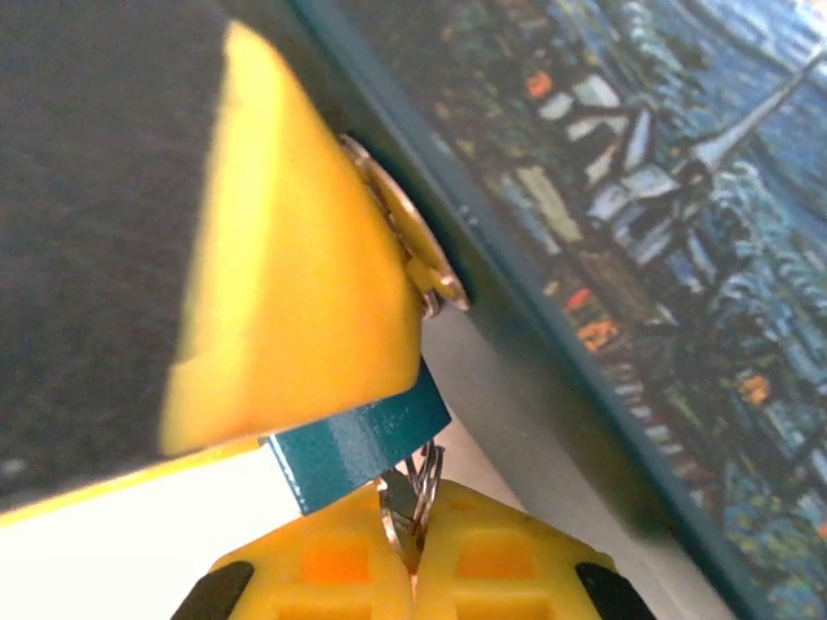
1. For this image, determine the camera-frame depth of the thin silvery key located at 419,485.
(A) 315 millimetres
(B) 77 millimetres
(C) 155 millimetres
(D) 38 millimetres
(B)
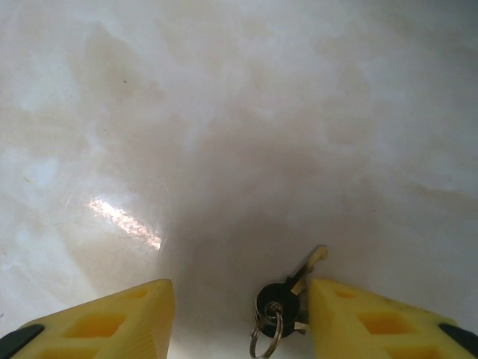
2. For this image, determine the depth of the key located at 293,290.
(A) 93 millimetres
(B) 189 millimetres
(A)
